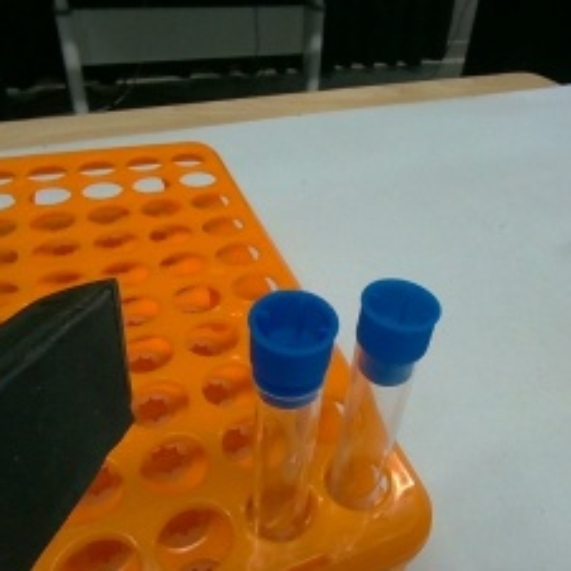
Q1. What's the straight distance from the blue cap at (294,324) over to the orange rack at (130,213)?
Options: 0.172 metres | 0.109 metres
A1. 0.172 metres

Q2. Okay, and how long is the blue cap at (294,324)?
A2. 0.022 metres

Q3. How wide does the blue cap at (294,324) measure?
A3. 0.014 metres

